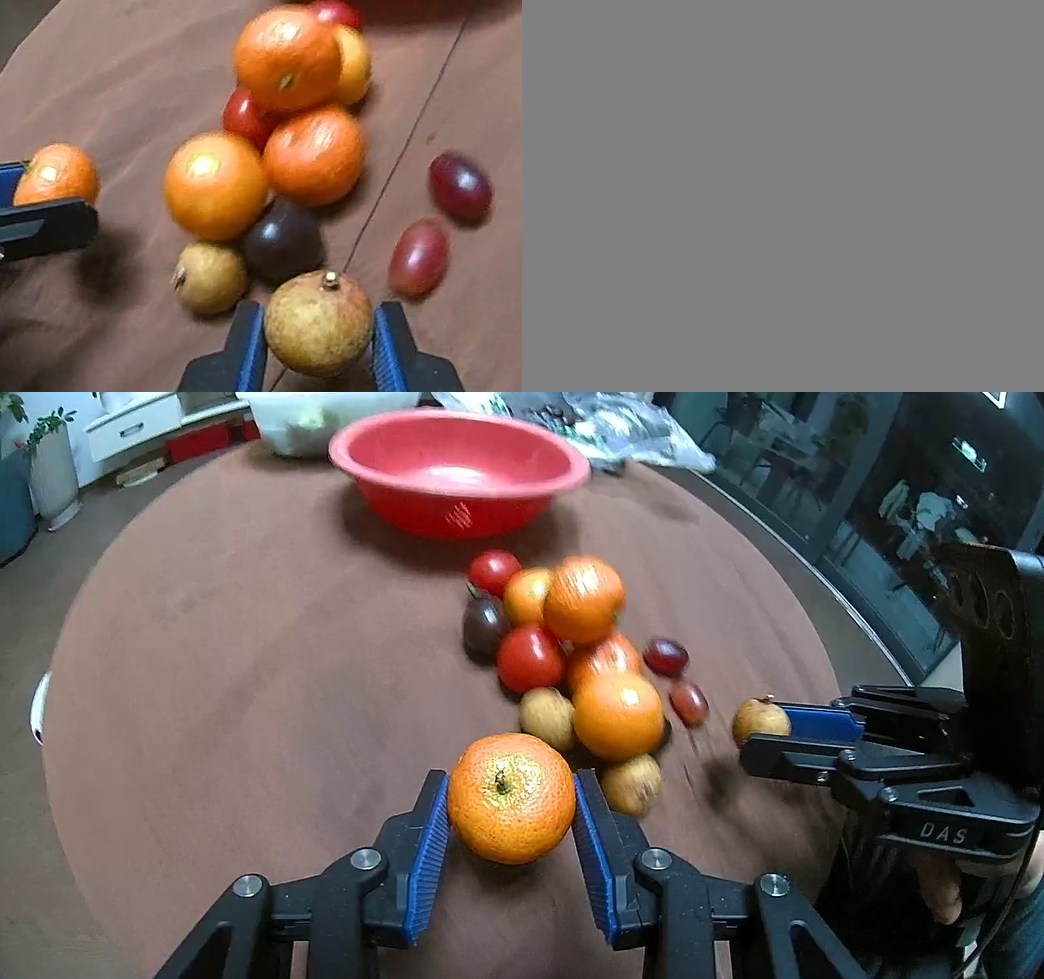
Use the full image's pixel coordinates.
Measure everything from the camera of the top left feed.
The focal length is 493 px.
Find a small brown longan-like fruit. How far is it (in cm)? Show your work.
Position in the image: (319, 322)
Edge pixels: (319, 270), (319, 377)
Size in the image = 377 - 270 = 107 px
Real size ≈ 2.6 cm
Distance from the camera = focal length * real size / size in the image = 493 * 2.6 / 107 = 12.0 cm
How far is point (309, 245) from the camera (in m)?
0.162
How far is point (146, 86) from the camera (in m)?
0.274
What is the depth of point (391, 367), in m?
0.091
